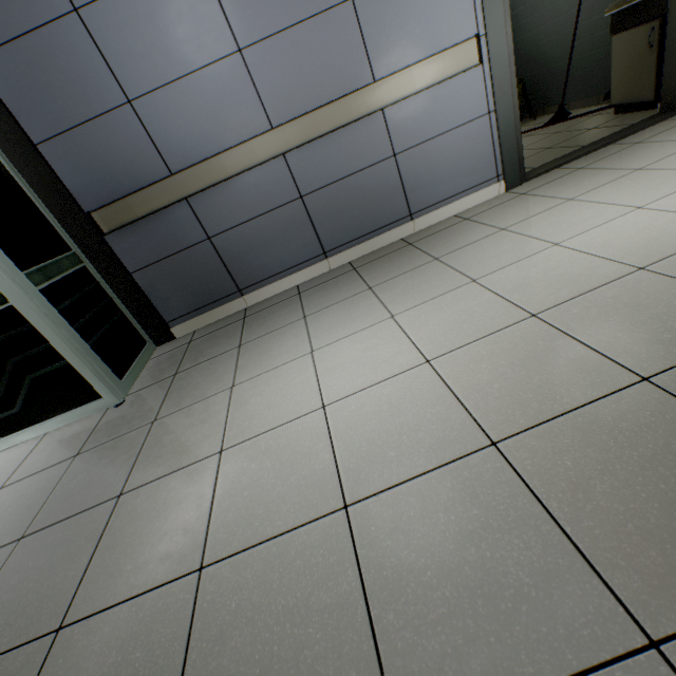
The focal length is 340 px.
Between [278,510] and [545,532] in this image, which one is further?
[278,510]

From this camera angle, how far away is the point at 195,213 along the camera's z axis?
8.66 feet

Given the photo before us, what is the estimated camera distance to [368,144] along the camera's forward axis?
2.63 meters

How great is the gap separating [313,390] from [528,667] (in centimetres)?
116

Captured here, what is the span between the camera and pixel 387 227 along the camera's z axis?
116 inches

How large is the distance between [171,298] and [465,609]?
9.52 feet

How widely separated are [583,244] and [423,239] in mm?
1191

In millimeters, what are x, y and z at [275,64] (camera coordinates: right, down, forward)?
(-430, -1868, 2312)

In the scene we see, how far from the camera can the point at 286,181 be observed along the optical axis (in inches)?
104

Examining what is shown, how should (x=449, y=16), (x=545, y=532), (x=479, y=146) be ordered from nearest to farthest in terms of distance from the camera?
1. (x=545, y=532)
2. (x=449, y=16)
3. (x=479, y=146)

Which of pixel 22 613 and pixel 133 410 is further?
pixel 133 410

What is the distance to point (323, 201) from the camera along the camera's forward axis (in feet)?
9.05

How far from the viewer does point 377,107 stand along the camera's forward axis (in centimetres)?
248

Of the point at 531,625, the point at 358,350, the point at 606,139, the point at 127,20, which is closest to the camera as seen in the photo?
the point at 531,625

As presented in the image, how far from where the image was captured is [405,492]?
3.36ft

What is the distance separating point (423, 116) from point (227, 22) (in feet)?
4.82

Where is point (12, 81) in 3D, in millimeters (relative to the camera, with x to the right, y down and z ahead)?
(-2047, -1609, 2123)

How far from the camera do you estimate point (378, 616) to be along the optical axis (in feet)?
2.61

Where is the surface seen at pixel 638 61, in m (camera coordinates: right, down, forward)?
(2.85, -2.62, 3.21)

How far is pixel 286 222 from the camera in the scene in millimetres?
2783

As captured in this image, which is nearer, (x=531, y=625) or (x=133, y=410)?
(x=531, y=625)

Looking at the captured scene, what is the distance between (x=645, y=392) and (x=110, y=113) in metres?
3.22

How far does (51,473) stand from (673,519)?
2.65 m
